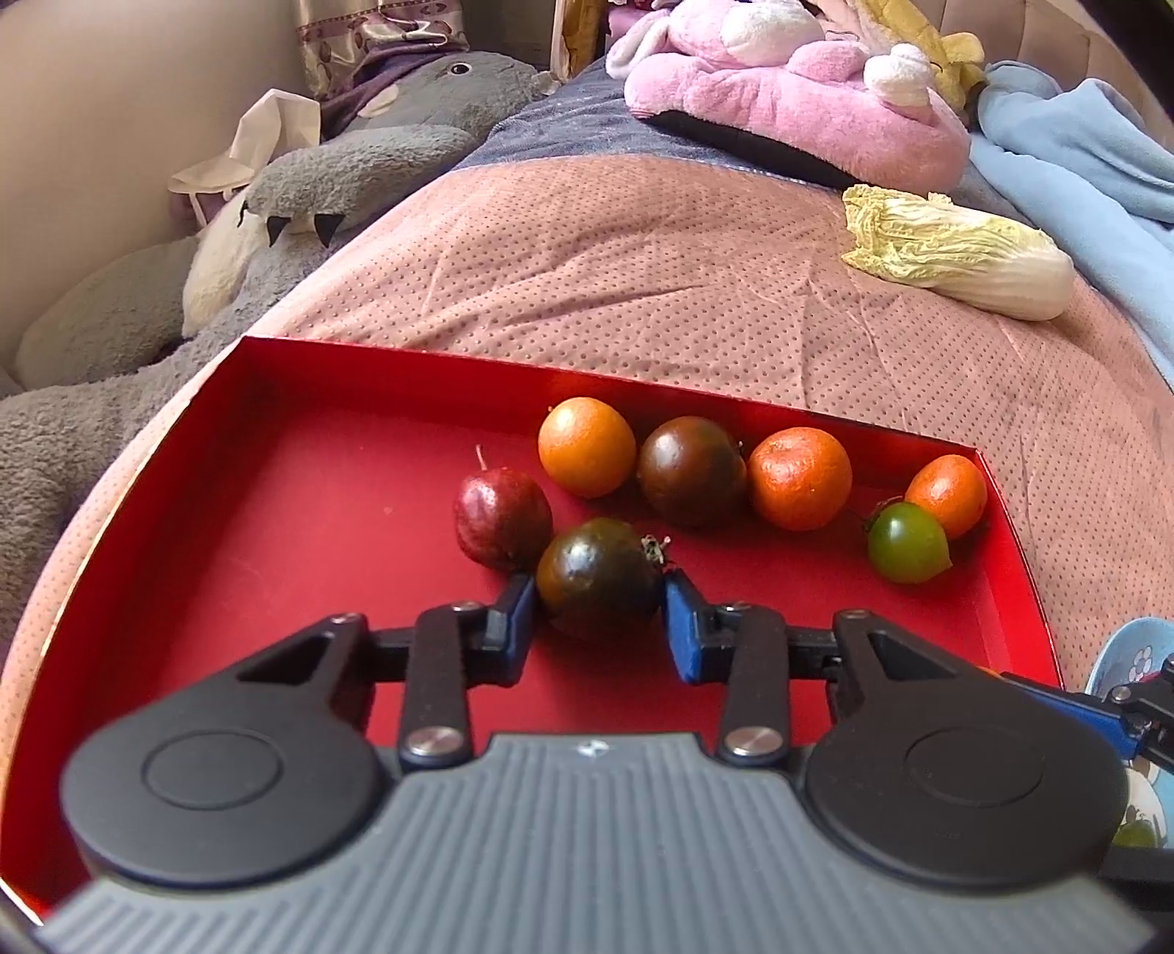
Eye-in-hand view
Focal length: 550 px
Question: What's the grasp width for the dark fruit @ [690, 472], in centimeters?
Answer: 3.6 centimeters

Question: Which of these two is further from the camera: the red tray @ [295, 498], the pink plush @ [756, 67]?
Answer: The pink plush

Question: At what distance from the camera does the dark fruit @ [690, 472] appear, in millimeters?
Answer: 181 millimeters

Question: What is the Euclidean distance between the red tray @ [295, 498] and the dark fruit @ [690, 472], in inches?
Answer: 5.7 inches

